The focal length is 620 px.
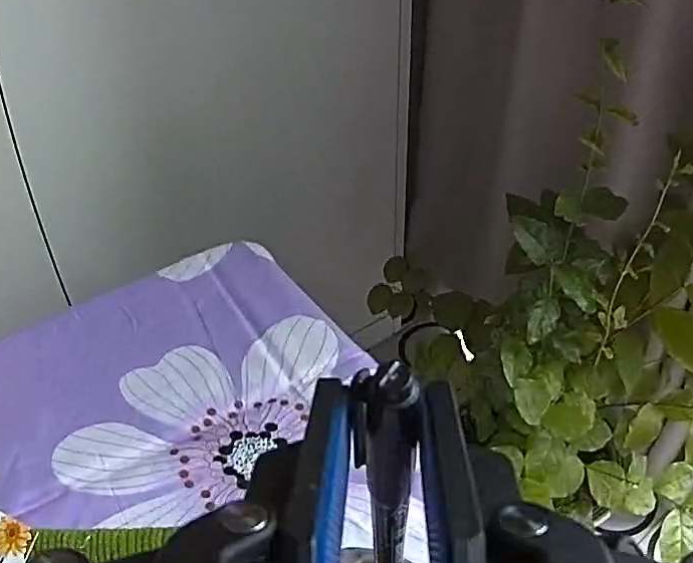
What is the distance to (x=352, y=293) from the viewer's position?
1.027m

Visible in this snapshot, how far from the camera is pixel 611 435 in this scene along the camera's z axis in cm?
61.1

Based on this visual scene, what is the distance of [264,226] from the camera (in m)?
0.837

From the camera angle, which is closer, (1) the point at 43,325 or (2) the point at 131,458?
(2) the point at 131,458

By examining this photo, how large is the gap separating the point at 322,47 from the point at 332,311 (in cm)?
44.8

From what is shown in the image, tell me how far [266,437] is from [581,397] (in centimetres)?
32.9

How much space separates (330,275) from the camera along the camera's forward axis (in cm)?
97.2

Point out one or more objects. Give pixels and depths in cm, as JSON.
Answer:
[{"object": "slim black marker pen", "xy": [392, 493], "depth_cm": 12.1}]

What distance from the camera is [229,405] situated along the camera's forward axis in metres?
0.407

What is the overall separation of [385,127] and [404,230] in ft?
0.677

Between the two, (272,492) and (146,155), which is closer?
(272,492)

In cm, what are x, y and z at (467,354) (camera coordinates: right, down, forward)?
(13.4, 8.2, 67.4)

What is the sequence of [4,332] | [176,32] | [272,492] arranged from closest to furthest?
[272,492] → [176,32] → [4,332]

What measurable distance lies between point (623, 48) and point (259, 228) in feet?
1.700

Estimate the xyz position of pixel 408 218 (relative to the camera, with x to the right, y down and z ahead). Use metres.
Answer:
(0.107, -0.110, 1.067)

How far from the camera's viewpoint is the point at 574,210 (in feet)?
1.798

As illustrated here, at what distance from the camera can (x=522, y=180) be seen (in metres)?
0.819

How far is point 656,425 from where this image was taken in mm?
597
